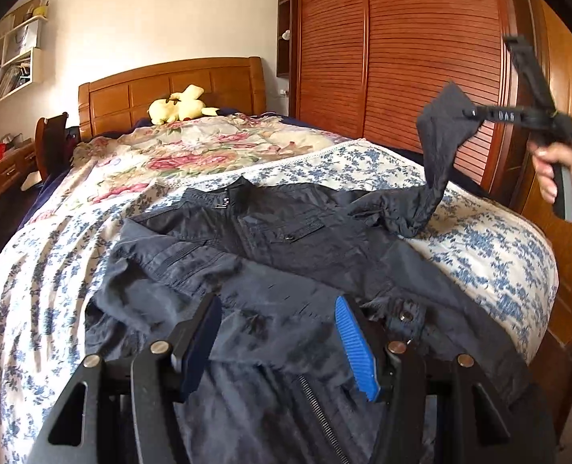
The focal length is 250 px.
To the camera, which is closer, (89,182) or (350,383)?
(350,383)

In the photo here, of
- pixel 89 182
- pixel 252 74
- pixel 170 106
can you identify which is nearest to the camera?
pixel 89 182

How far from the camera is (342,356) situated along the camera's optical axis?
21.1cm

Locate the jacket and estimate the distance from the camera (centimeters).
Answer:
(274, 250), 40.9 centimeters

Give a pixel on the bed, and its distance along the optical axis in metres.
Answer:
[483,242], 0.391 metres

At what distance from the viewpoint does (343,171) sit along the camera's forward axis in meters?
0.725

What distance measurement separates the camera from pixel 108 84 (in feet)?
3.806

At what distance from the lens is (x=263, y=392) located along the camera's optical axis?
18.8cm

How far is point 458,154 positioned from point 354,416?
887mm

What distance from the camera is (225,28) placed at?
1.381 meters

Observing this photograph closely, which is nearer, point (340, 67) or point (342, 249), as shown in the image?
point (342, 249)

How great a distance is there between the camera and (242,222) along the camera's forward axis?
1.573ft

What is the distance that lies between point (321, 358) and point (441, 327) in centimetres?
16.5

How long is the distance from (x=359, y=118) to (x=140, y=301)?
1.192m

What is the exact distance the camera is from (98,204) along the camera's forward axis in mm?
557

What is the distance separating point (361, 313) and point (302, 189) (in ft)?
1.599

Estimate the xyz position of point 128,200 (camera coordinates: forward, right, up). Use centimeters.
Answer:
(54.8, -41.1, 8.5)

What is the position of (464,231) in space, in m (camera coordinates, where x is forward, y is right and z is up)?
(0.429, 0.384, 0.002)

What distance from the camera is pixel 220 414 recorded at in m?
0.170
